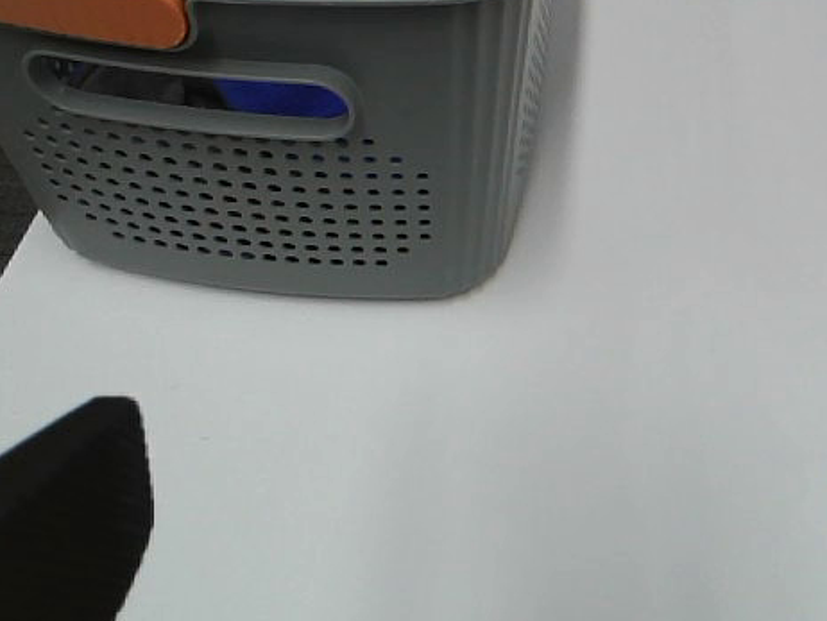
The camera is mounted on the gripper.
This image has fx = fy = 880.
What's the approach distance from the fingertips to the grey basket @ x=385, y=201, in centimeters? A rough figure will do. 25
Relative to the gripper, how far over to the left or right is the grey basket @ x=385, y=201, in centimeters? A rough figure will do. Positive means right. -4
